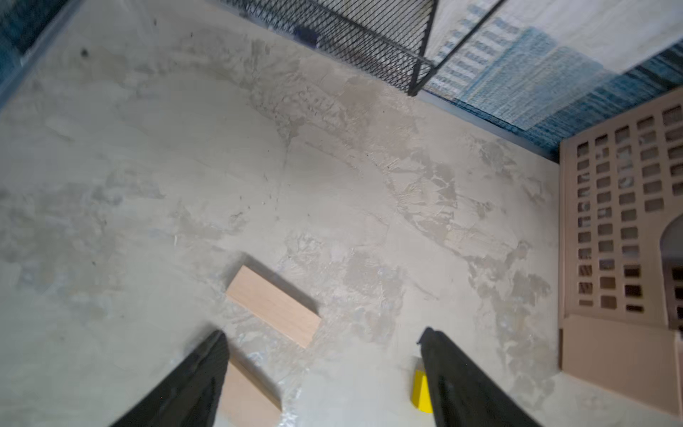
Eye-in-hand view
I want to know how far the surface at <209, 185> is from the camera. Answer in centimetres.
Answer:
The surface at <209, 185> sits about 24.5 centimetres away.
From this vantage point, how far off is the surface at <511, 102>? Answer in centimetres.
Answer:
Roughly 33.3 centimetres from the viewpoint.
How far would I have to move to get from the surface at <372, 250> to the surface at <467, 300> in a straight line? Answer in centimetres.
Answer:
I'd say 12.8 centimetres.
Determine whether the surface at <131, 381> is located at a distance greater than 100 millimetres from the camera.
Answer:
yes
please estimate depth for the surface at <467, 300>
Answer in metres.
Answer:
Approximately 0.280 metres.
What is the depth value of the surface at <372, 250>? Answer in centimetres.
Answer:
26.7 centimetres from the camera.
